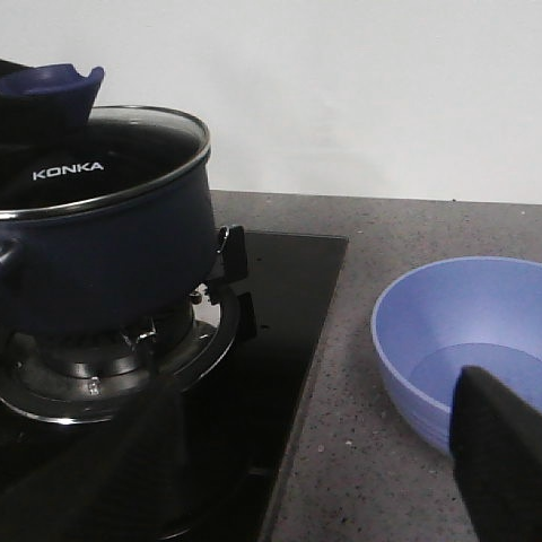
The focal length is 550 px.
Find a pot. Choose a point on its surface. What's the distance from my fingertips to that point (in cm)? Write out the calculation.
Where the fingertips would meet: pixel (325, 409), depth ≈ 11.7 cm
Pot: pixel (86, 228), depth ≈ 29.1 cm
Forward = object depth − fingertip depth = 29.1 − 11.7 = 17.4 cm
Right of the fingertips ≈ -12.4 cm
Down from the fingertips ≈ -4.8 cm
Straight-line distance = √(forward² + right² + down²) = √(17.4² + (-12.4)² + (-4.8)²) = 21.9 cm
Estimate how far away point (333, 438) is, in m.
0.340
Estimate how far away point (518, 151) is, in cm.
56.5
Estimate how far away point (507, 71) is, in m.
0.525
